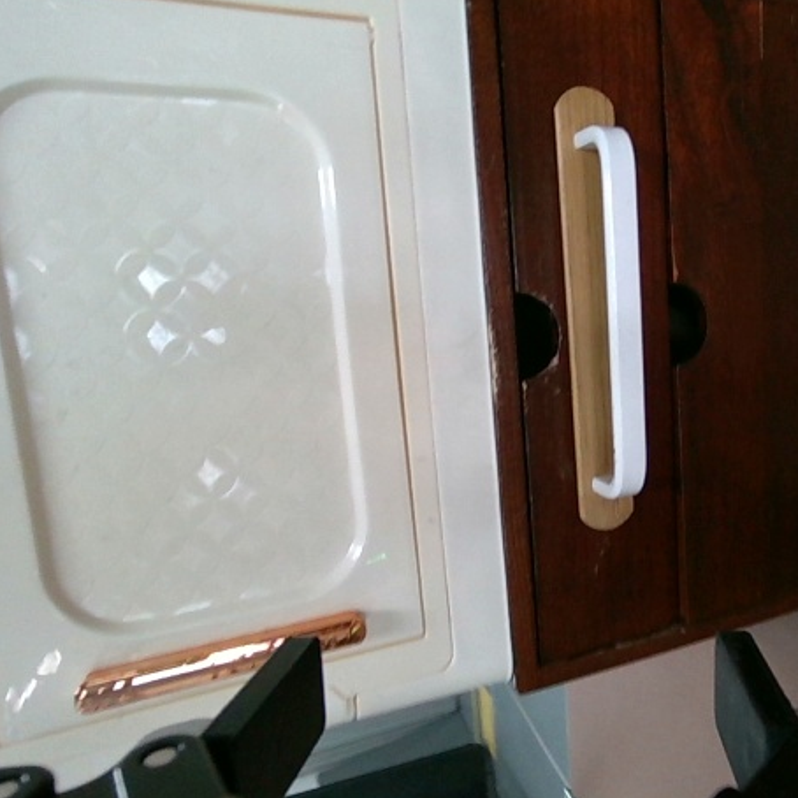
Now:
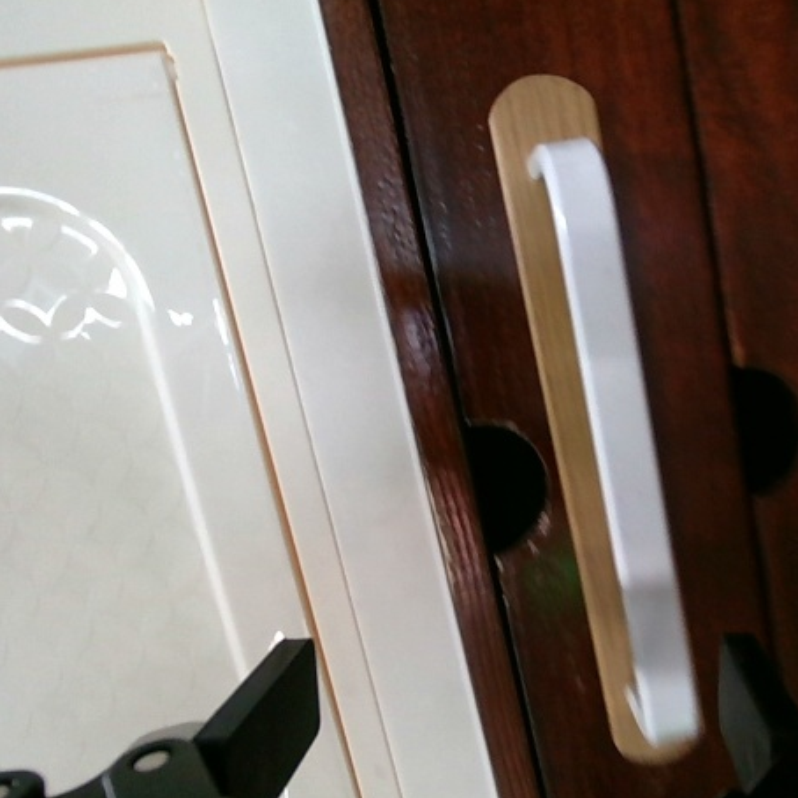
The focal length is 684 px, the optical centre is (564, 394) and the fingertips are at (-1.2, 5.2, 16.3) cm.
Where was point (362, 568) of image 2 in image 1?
[440, 376]
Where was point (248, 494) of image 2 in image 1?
[375, 315]
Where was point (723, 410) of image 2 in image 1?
[663, 308]
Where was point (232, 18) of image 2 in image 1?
[414, 13]
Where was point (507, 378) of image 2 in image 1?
[544, 267]
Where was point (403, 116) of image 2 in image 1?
[504, 95]
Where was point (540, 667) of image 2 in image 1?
[540, 458]
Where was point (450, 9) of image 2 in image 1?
[540, 38]
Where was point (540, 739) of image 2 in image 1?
[534, 508]
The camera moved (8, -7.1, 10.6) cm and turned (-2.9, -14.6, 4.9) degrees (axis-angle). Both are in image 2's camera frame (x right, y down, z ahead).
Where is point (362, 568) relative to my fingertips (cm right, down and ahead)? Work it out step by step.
Same point in image 1: (440, 376)
Lens distortion: small
With the camera's turn undone = (440, 376) rotated by (2.9, 14.6, -4.9) degrees = (613, 345)
Shift in x = 613 - 362 = 251 px
Pixels from centre = 613 - 564 = 49 px
Depth = (focal length * move right - pixels from centre * move ahead) / shift = (684 * 8 - 49 * 10.6) / 251 = (5472 - 519.4) / 251 = 4952.6 / 251 = 19.7 cm
Right of the camera = (x - centre x) * depth / focal length = (362 - 564) * 19.7 / 684 = -5.8 cm
Down from the camera = (y - centre y) * depth / focal length = (568 - 394) * 19.7 / 684 = 5.0 cm
Offset = (right, down, depth) - fingertips = (-5.8, 5.0, 19.7) - (-1.2, 5.2, 16.3) = (-4.6, -0.2, 3.4) cm
If I closed now, would that point be between the fingertips? no
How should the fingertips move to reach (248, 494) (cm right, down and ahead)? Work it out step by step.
Same point in image 1: (375, 315)
Lens distortion: small
With the camera's turn undone = (375, 315) rotated by (2.9, 14.6, -4.9) degrees = (546, 292)
Shift in x = 546 - 248 = 298 px
Pixels from centre = 546 - 564 = -18 px
Depth = (focal length * move right - pixels from centre * move ahead) / shift = (684 * 8 - (-18) * 10.6) / 298 = (5472 - (-190.8)) / 298 = 5662.8 / 298 = 19.0 cm
Right of the camera = (x - centre x) * depth / focal length = (248 - 564) * 19.0 / 684 = -8.8 cm
Down from the camera = (y - centre y) * depth / focal length = (494 - 394) * 19.0 / 684 = 2.8 cm
Offset = (right, down, depth) - fingertips = (-8.8, 2.8, 19.0) - (-1.2, 5.2, 16.3) = (-7.6, -2.4, 2.7) cm
If I closed now, would that point be between the fingertips? no
